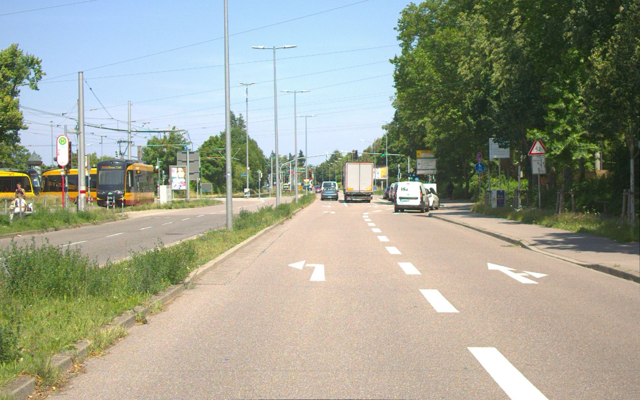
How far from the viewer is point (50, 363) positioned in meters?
8.38

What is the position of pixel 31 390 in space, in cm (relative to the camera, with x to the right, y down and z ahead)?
(-198, 134, 790)

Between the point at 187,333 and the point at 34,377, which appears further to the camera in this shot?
the point at 187,333

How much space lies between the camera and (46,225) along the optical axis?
4192 centimetres

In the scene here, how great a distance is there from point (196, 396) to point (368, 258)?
15.8m

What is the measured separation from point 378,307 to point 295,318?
60.5 inches

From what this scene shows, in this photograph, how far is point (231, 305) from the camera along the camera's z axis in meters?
14.5

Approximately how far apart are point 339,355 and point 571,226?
2866cm

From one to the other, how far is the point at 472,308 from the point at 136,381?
20.9 ft

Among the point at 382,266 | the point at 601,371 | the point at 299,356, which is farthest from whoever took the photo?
the point at 382,266

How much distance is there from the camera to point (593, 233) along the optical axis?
111 ft

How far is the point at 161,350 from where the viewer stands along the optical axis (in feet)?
34.5

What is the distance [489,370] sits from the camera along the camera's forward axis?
371 inches

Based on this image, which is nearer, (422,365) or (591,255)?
(422,365)

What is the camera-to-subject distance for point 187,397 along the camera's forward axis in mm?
8204

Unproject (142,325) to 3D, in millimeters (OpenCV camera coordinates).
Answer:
(-1864, 1369, 12149)

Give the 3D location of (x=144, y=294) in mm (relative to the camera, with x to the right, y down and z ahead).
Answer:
(-2147, 1213, 14142)

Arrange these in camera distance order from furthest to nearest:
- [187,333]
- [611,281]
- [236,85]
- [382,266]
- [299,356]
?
[236,85] → [382,266] → [611,281] → [187,333] → [299,356]

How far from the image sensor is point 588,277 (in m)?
19.7

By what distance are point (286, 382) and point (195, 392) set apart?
2.70 ft

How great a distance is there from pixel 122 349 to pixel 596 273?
39.8ft

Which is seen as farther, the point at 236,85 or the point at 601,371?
the point at 236,85

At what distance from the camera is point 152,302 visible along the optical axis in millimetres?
13566
